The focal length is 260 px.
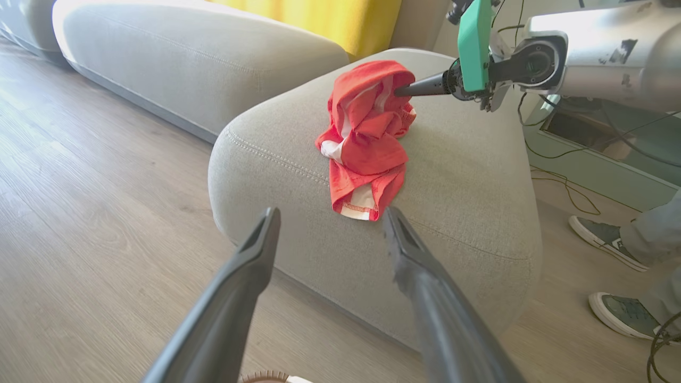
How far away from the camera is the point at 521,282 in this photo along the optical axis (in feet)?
1.050

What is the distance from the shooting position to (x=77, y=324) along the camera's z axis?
0.443 m

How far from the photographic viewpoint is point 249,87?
25.98 inches

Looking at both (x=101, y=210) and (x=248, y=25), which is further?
(x=248, y=25)

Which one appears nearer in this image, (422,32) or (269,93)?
(269,93)

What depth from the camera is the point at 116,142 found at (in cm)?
82.3

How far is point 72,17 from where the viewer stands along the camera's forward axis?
874 mm

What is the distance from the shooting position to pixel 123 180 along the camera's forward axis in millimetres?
713

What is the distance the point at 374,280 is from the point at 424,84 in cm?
28.2

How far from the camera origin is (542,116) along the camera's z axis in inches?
47.84

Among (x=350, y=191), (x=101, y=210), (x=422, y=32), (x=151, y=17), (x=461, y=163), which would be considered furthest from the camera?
(x=422, y=32)

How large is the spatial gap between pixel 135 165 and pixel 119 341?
513 millimetres

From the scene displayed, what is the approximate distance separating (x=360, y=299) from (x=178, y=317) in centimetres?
35.4

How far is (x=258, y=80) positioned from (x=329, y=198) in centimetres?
44.7

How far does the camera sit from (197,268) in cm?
56.6

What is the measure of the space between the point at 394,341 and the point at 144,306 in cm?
49.9

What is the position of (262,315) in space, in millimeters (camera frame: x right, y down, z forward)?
(-152, 265, 518)

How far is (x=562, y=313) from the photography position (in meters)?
0.660

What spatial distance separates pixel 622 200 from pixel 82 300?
6.366 ft

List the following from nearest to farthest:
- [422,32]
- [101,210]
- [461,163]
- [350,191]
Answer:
[350,191] → [461,163] → [101,210] → [422,32]

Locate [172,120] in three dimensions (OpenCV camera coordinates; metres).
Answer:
(-0.565, -0.215, 0.879)

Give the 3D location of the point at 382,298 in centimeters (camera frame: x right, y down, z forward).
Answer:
(6.6, 17.2, 38.8)

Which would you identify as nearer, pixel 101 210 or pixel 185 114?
pixel 101 210
